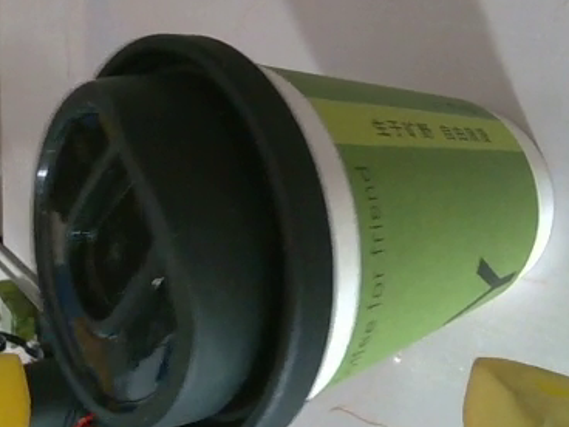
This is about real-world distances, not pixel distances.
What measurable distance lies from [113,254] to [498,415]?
0.08 meters

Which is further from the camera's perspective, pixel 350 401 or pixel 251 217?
pixel 350 401

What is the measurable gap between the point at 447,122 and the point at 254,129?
6.6 centimetres

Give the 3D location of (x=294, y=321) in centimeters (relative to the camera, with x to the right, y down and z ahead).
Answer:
(0.1, 1.8, 10.2)

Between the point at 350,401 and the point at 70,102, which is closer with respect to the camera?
the point at 70,102

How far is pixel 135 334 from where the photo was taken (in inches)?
4.58

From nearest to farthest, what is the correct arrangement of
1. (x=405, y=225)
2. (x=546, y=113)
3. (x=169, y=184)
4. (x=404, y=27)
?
1. (x=169, y=184)
2. (x=405, y=225)
3. (x=546, y=113)
4. (x=404, y=27)

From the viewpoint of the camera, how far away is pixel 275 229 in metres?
0.10

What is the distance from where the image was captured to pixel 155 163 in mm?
99

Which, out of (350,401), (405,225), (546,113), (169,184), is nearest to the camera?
(169,184)

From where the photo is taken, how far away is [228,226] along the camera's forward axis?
0.10 meters

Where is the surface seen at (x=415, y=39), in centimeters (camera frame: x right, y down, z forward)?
(4.5, -6.0, 21.0)

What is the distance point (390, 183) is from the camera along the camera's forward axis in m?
0.12

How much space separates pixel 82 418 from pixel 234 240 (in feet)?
1.34

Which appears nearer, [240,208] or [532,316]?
[240,208]

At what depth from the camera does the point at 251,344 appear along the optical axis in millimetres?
105

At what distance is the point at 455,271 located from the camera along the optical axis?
139 mm

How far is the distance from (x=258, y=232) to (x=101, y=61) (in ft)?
1.15

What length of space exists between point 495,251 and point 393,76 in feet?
0.29

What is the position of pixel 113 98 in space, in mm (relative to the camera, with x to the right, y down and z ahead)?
(-30, -20, 105)

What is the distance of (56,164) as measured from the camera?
13.4cm

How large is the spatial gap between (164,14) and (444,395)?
24.6 cm

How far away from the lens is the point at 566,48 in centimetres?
17.2
